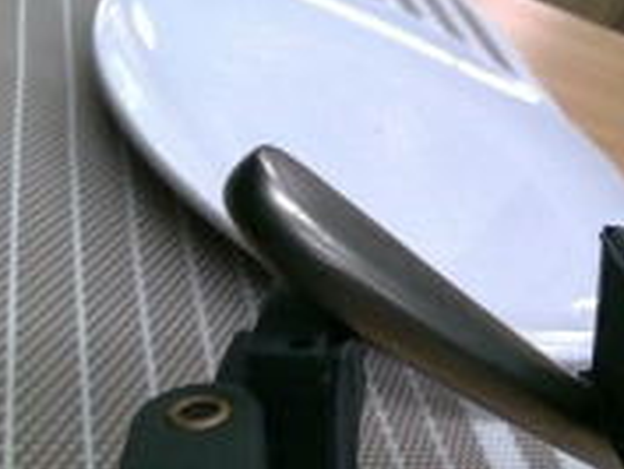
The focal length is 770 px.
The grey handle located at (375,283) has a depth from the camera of 83 mm.
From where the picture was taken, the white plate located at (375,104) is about 287 mm away.
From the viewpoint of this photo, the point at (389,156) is 260 mm away.
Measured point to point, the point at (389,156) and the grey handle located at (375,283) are 182 mm apart.
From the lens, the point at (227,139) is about 226 mm away.
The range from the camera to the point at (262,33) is 283 mm.
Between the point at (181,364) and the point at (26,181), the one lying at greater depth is the point at (26,181).
